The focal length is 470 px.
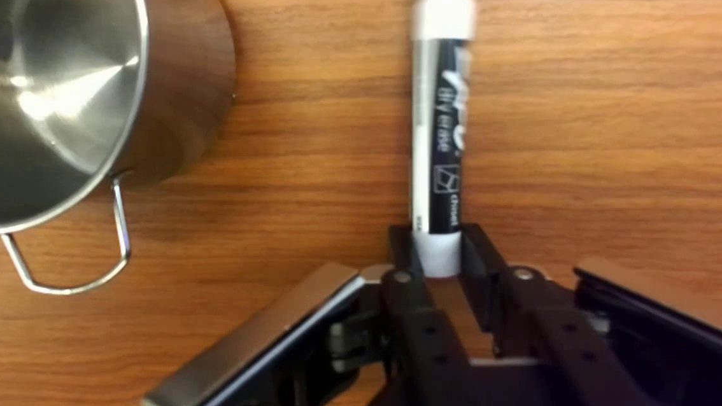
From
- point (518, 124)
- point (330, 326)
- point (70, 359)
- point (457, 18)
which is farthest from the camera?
point (70, 359)

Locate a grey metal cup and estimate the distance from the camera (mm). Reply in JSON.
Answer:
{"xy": [176, 81], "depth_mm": 124}

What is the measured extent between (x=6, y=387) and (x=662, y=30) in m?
0.299

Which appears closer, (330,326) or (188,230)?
(330,326)

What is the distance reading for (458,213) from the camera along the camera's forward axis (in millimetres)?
161

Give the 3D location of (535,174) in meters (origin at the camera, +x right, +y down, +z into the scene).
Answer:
(0.064, -0.011, 0.170)

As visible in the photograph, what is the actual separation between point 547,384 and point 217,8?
0.149 metres

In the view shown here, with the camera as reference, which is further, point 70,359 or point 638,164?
point 70,359

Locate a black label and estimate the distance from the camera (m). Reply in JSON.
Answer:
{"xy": [447, 119], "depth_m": 0.152}

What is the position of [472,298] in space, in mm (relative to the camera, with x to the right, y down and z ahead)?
(36, 31, 150)

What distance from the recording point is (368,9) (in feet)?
0.543

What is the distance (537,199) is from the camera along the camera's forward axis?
0.172 meters

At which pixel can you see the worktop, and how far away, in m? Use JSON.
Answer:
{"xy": [309, 138], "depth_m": 0.175}

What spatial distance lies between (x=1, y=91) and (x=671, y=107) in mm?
240

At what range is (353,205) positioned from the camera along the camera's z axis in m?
0.178

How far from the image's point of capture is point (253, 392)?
0.092 meters

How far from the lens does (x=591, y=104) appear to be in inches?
6.46

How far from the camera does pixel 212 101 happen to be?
0.154 m

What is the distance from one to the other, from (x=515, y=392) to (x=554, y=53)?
4.81 inches

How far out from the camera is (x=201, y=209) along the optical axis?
7.25 inches

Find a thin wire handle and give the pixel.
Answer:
[124, 228]
